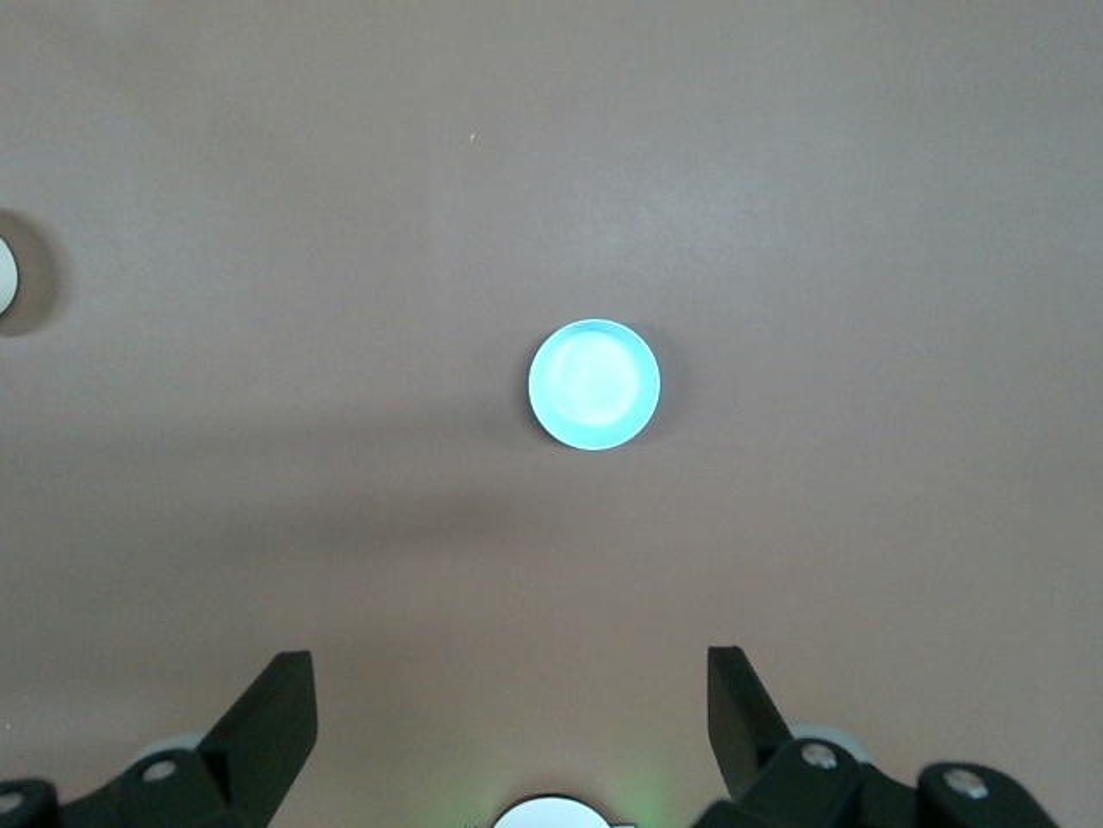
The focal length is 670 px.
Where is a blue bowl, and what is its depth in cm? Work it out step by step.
Pixel: (593, 387)
Edges: (528, 385), (660, 385)
Apparent span = 660 - 528 = 132 px
Actual span ≈ 12.3 cm
Distance from the camera = focal length · actual span / apparent span = 670 · 12.3 / 132 = 62.4 cm
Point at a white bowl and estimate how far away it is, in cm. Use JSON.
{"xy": [4, 276], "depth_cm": 61.5}
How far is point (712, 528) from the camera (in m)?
0.674
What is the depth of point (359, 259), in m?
0.629
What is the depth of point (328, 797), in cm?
74.3
